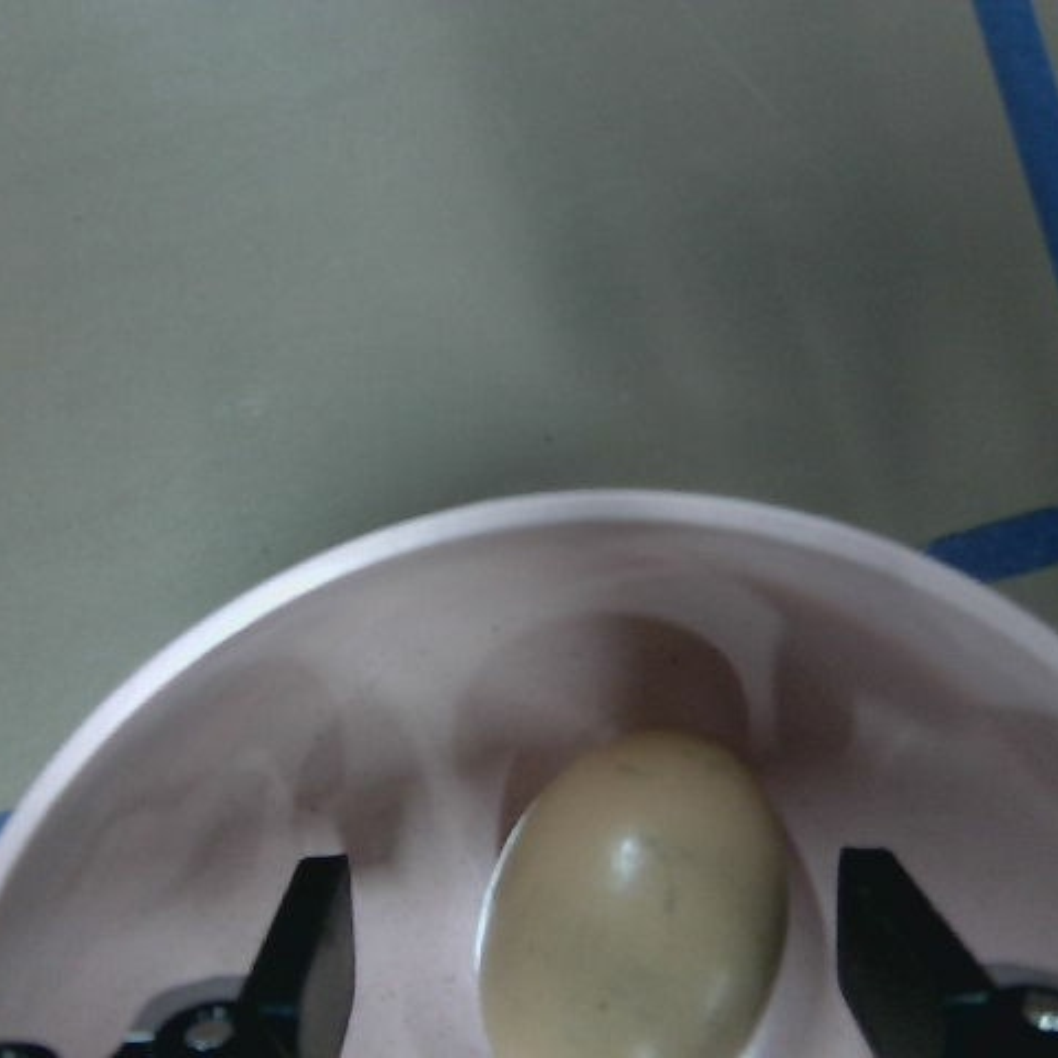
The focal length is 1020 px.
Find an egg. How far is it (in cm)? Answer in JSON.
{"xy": [629, 942], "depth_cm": 13.6}
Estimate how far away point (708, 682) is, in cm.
16.7
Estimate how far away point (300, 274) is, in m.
0.176
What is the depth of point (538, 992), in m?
0.139
